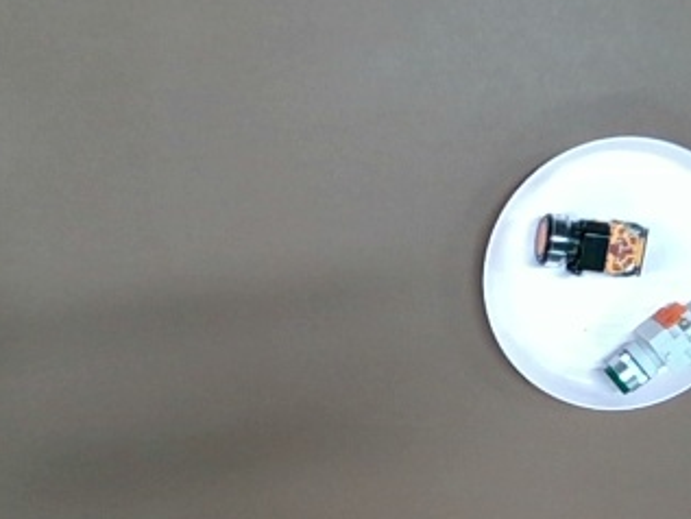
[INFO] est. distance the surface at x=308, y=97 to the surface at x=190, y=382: 215 mm.
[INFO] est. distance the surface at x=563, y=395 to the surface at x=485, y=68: 227 mm.
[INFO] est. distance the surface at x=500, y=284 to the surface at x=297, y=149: 164 mm.
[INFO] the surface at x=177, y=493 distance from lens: 612 mm.
